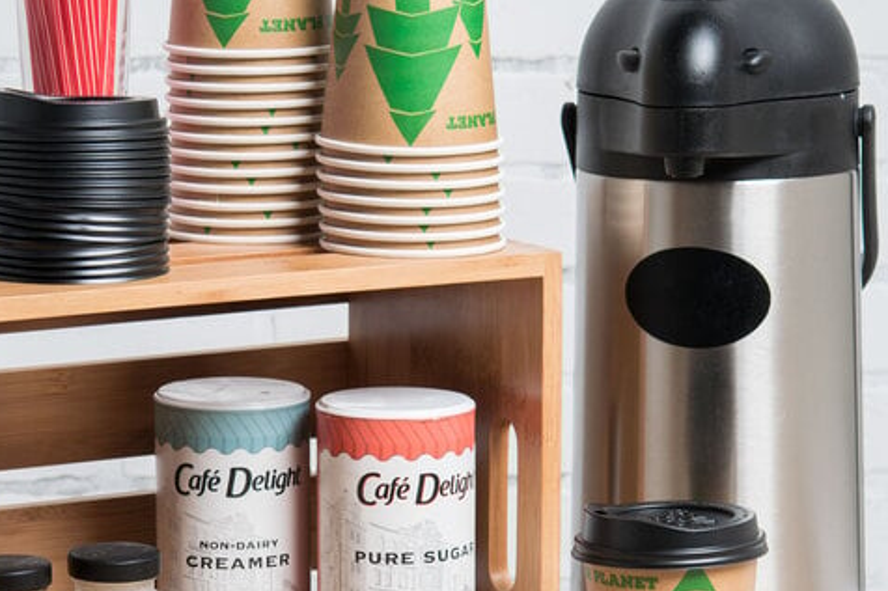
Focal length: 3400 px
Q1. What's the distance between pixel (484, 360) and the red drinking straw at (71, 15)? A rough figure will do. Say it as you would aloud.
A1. Twenty-nine centimetres.

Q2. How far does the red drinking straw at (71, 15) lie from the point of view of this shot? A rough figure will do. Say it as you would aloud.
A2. One hundred sixty-two centimetres.

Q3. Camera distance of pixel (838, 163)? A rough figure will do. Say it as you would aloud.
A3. One hundred seventy-one centimetres.

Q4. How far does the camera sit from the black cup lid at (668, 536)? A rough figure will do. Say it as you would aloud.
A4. One hundred sixty centimetres.

